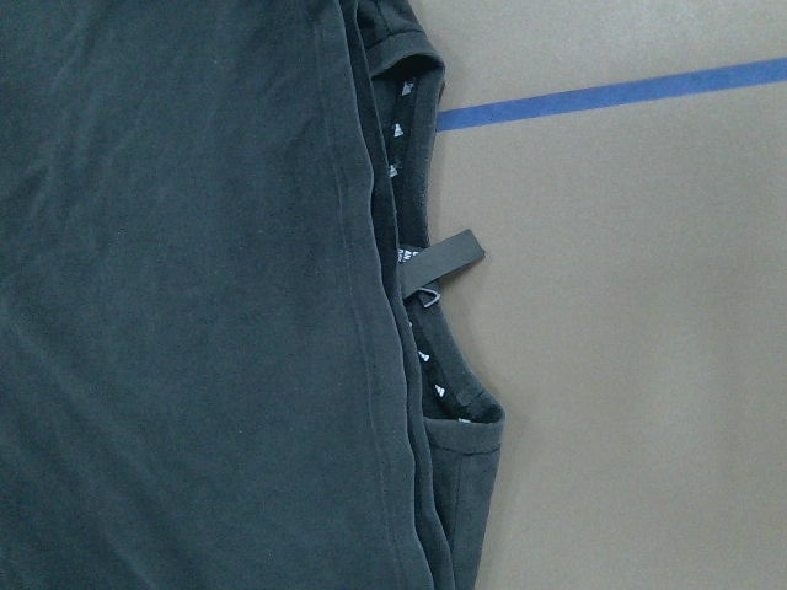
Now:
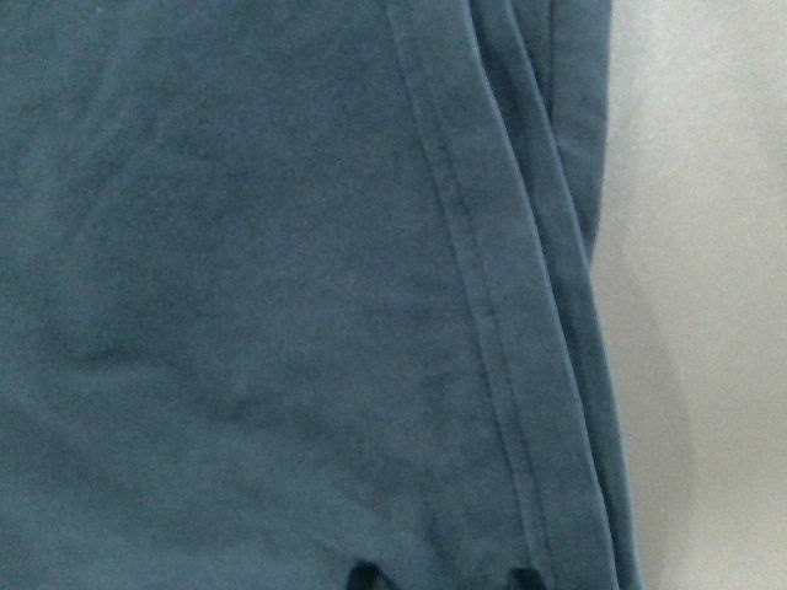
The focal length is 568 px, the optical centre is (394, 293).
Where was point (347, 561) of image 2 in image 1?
out of view
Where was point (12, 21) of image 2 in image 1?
[198, 429]
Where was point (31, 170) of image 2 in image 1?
[200, 508]
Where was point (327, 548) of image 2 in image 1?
out of view
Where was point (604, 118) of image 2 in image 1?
[480, 557]
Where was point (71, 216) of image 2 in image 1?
[217, 538]
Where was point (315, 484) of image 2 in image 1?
out of view
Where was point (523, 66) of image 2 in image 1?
[440, 527]
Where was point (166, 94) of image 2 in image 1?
[269, 490]
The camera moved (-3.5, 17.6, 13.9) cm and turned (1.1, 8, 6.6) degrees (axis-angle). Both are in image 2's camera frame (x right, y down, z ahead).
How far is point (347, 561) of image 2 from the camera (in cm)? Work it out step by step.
Same point in image 1: out of view, so can't triangulate
Estimated depth ≈ 14.8 cm
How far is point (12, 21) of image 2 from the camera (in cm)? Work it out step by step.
Same point in image 1: (198, 429)
Lens distortion: small
With the camera's turn undone = (198, 429) rotated by (-1.1, -8, -6.6) degrees = (122, 477)
Parallax in y = 477 - 21 = 456 px
Pixels from centre = 477 - 293 = 184 px
Depth = (focal length * move down - pixels from centre * move ahead) / parallax = (568 * 17.6 - 184 * 13.9) / 456 = (9996.8 - 2557.6) / 456 = 7439.2 / 456 = 16.3 cm
